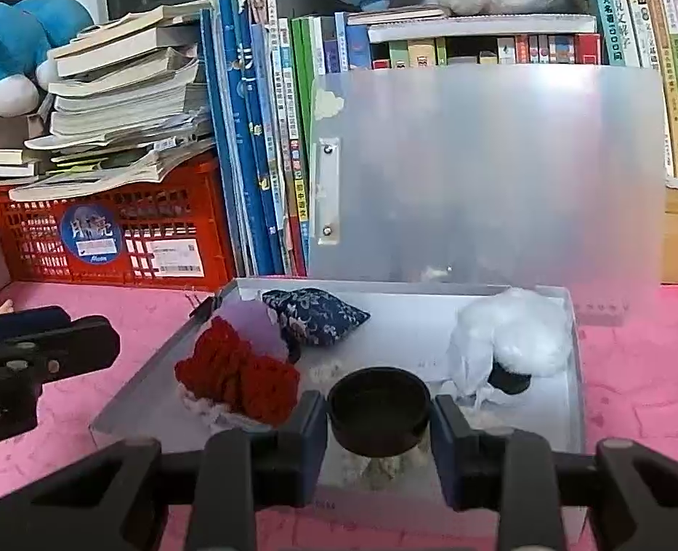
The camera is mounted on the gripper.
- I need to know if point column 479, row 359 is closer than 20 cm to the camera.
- No
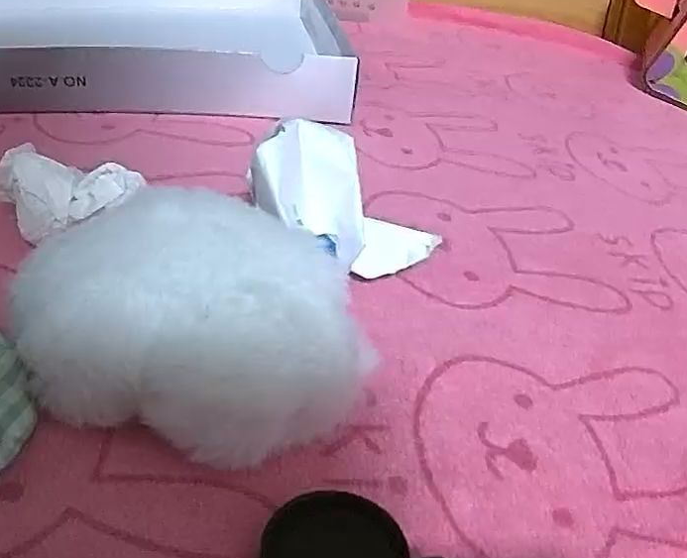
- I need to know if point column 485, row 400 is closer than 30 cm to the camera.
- Yes
